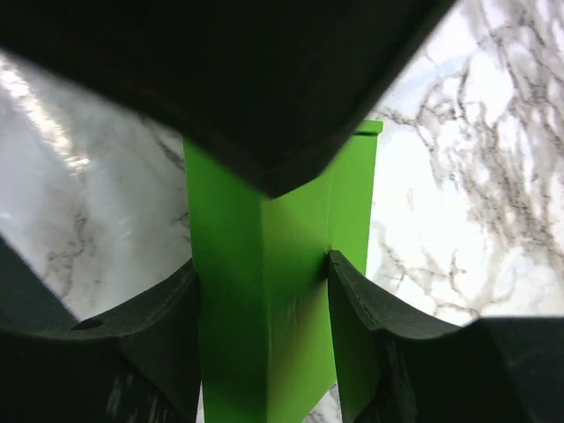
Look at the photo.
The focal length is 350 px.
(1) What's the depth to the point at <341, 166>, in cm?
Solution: 14.3 centimetres
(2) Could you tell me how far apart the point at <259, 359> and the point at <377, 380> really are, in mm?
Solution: 63 millimetres
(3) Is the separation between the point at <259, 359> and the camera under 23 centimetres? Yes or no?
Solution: Yes
